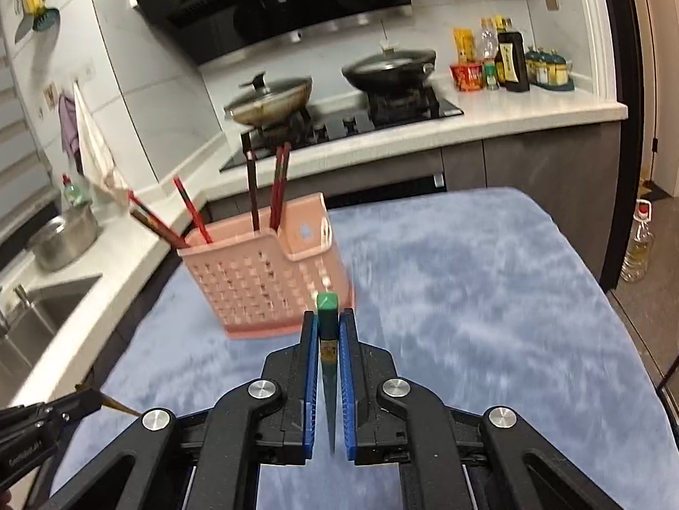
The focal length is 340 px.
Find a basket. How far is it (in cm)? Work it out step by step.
Position in the image: (258, 281)
Edge pixels: (247, 213), (285, 333)
Size in the image = √((285 - 247)² + (333 - 213)²) = 126 px
Real size ≈ 16.2 cm
Depth = focal length × real size / size in the image = 340 × 16.2 / 126 = 43.7 cm
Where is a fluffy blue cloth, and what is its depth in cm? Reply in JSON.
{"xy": [485, 308], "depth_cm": 35.4}
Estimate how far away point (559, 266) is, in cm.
36.7
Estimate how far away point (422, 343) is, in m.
0.349
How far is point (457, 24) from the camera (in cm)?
113.2
